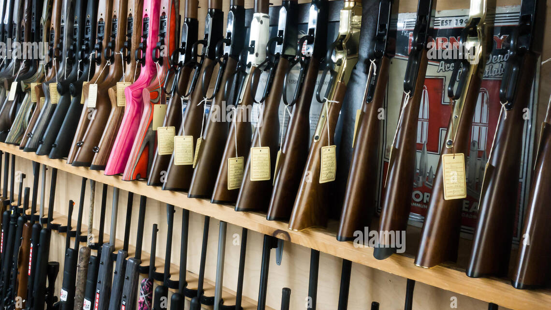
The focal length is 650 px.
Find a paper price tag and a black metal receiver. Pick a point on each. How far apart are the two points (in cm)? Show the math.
Paper price tag: at (454, 175), depth: about 119.1 cm
Black metal receiver: at (524, 36), depth: about 119.3 cm
Difference across the image: about 28.7 cm
Depth difference = 119.3 - 119.1 = 0.2 cm
Total distance = sqrt(difference across the image^2 + depth difference^2) = sqrt(28.7^2 + 0.2^2) = 28.7 cm
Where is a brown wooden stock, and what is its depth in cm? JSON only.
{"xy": [121, 33], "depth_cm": 199.0}
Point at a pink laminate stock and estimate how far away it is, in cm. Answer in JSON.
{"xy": [149, 64], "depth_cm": 185.0}
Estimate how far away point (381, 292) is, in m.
1.494
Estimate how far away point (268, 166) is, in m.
1.448
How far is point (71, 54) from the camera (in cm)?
214.2
